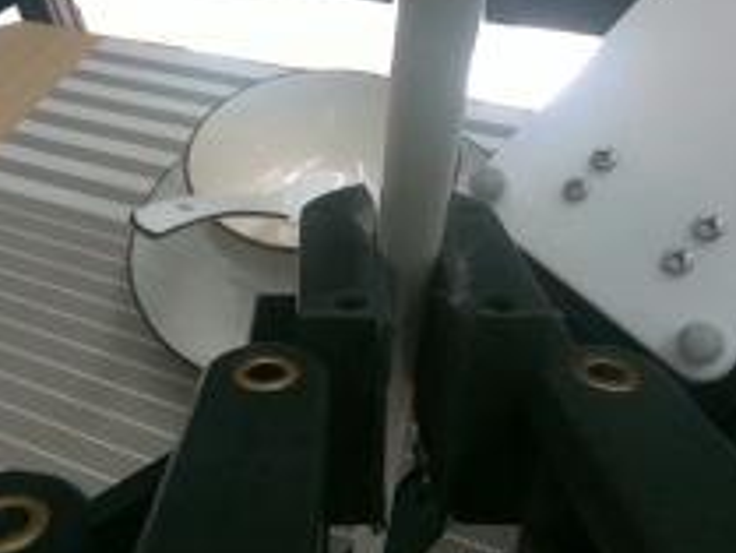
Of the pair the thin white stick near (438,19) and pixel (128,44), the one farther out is pixel (128,44).
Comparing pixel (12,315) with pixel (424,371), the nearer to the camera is pixel (424,371).
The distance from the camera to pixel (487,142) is 17 inches.
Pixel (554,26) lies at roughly 51 inches from the camera.
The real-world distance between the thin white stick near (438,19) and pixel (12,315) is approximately 14 inches.
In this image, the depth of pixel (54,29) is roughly 21 inches.
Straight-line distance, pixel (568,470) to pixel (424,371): 1 inch.
